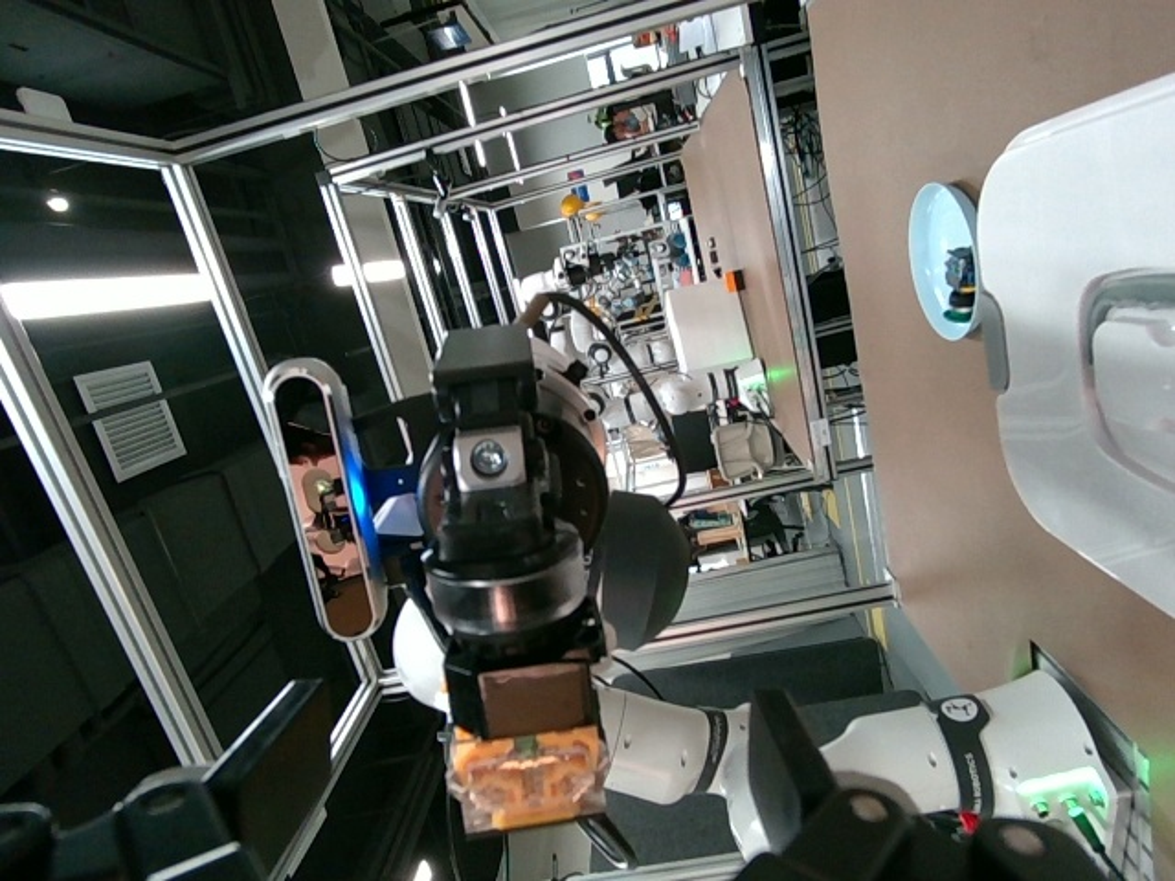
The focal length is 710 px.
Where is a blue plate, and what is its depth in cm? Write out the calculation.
Location: (944, 211)
Edge pixels: (944, 184), (944, 336)
Size in the image = 336 - 184 = 152 px
True size ~ 17.7 cm
Distance from the camera = focal length * true size / size in the image = 710 * 17.7 / 152 = 82.7 cm
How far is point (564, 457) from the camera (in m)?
0.30
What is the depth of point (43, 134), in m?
1.07
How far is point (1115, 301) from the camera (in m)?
0.32
